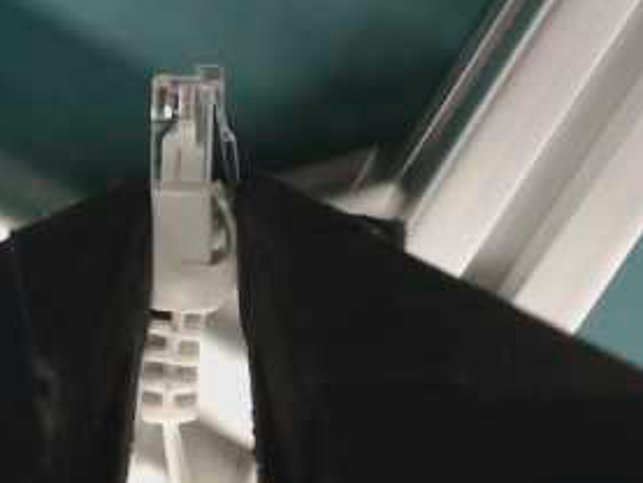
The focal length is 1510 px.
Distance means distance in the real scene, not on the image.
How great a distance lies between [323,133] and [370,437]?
0.16m

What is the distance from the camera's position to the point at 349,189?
0.22 meters

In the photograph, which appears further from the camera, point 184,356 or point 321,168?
point 321,168

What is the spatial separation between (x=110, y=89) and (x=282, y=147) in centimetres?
2.8

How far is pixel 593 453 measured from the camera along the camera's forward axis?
0.08 metres

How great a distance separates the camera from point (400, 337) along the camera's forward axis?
0.10 meters

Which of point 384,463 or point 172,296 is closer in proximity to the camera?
point 384,463

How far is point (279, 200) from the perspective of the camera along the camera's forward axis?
0.457ft

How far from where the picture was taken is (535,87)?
0.688 feet

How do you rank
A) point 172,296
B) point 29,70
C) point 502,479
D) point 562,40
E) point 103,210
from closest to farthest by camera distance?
point 502,479, point 103,210, point 172,296, point 562,40, point 29,70

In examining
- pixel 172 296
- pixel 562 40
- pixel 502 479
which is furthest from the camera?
pixel 562 40

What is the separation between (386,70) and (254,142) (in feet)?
0.08

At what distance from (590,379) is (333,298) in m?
0.02

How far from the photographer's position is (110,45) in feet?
0.76

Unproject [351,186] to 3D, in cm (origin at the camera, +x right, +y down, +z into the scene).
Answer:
(0.4, -0.8, 22.3)

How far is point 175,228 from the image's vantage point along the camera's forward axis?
158 millimetres

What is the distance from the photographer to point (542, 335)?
101 mm

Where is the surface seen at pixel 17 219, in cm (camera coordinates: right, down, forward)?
(-4.3, -0.3, 21.3)

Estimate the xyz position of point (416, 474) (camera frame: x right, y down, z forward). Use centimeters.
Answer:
(0.5, 1.2, 8.0)

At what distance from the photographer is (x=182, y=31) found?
9.09 inches

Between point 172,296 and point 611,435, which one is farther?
point 172,296

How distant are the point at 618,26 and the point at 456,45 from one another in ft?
0.10

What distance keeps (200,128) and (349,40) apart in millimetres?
77
